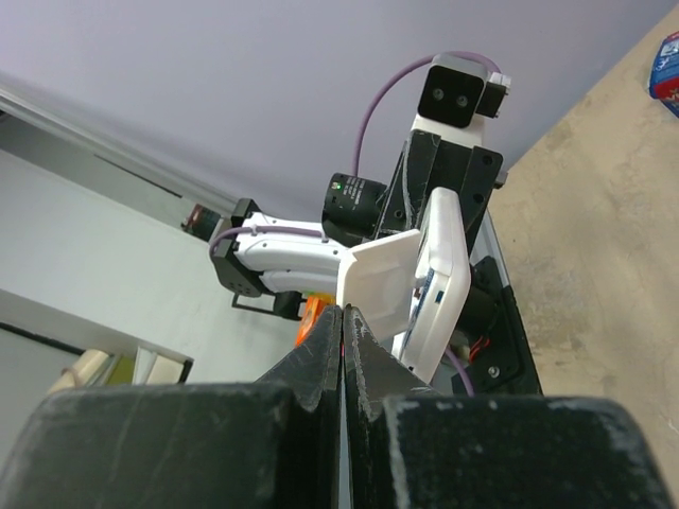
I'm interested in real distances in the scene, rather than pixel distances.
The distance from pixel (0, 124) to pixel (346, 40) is 325 cm.
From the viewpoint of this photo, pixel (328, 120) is 69 cm away.
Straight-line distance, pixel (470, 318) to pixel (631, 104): 33 cm.
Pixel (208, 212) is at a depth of 316 cm.
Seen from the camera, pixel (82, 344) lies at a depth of 237 cm.
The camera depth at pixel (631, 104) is 51 cm.
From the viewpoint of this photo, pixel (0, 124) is 278 cm away.
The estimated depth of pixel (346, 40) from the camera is 60 cm.
